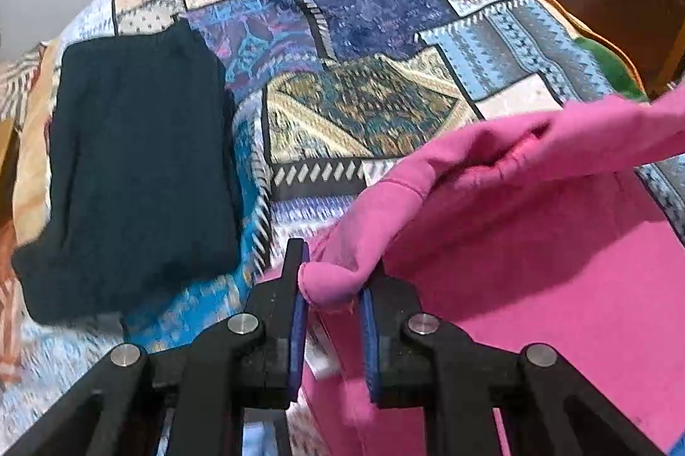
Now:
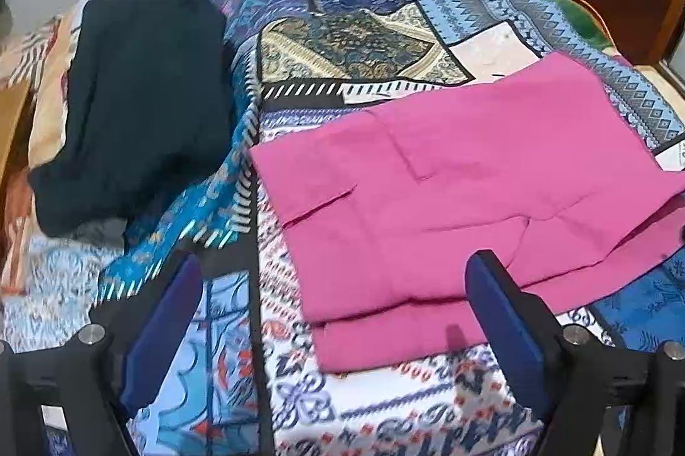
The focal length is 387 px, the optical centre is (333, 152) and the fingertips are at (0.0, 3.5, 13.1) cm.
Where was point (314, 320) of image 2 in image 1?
out of view
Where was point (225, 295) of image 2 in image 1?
[253, 450]
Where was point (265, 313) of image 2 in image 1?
out of view
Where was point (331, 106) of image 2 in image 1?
[351, 192]
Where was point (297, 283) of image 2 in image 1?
[330, 438]
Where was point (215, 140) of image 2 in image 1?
[220, 252]
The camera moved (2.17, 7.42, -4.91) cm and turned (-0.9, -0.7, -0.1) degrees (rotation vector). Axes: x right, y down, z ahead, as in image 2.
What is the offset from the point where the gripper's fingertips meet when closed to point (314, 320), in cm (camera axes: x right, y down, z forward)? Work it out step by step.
In image 1: out of view, so can't triangulate
Depth ≈ 17.8 cm
Right of the camera ≈ -1.0 cm
Down from the camera ≈ 8.3 cm
From the fingertips = (right, down, depth) - fingertips = (-1.0, 8.3, 17.8) - (0.0, 3.5, 13.1) = (-1.0, 4.8, 4.7) cm
Would the fingertips close on that exact spot? no
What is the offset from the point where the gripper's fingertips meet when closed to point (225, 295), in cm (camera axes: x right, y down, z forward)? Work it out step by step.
In image 1: (253, 450)
Lens distortion: too large to triangulate
Depth ≈ 21.4 cm
Right of the camera ≈ -6.5 cm
Down from the camera ≈ 8.5 cm
From the fingertips = (right, down, depth) - fingertips = (-6.5, 8.5, 21.4) - (0.0, 3.5, 13.1) = (-6.5, 5.0, 8.3) cm
Would the fingertips close on that exact spot? no
